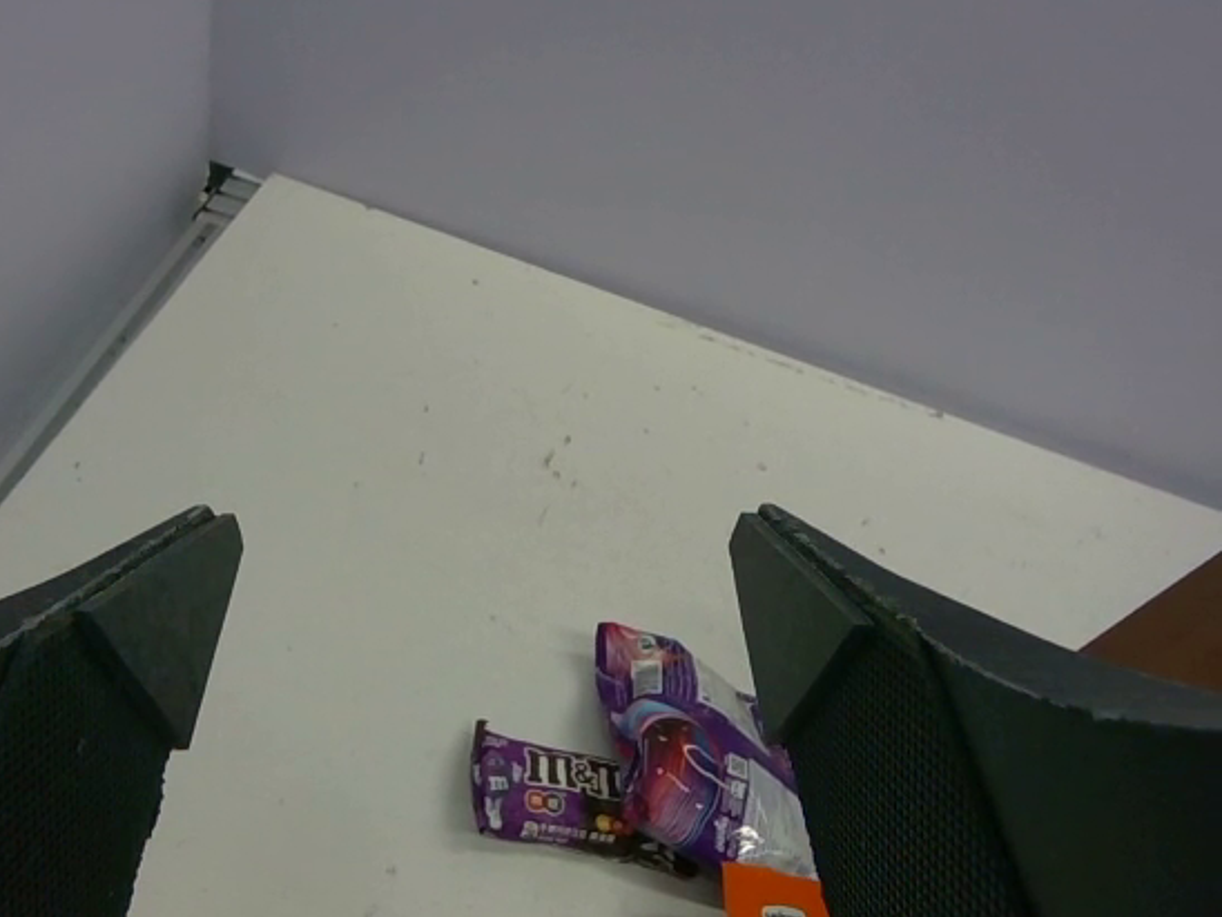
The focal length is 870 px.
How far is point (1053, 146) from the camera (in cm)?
66.9
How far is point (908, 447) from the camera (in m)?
0.770
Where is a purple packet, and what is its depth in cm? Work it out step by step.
Pixel: (540, 795)
Edges: (575, 849), (595, 758)
Size in the image = √((595 - 575)² + (849 - 758)²) = 93 px
Real size ≈ 4.7 cm
Distance from the camera = focal length · real size / size in the image = 870 · 4.7 / 93 = 44.0 cm
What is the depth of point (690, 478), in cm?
66.0
